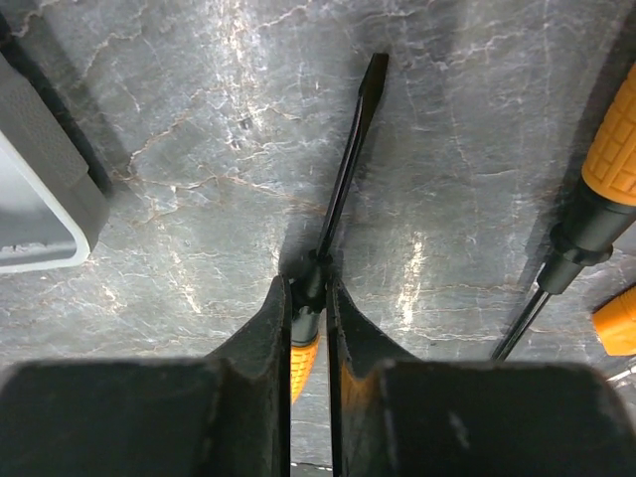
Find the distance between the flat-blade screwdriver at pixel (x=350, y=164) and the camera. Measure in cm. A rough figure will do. Somewhere near 11cm.
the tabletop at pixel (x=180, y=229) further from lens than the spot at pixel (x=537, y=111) yes
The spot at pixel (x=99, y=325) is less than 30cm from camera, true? yes
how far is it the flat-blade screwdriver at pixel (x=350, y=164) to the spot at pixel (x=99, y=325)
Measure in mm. roughly 161mm
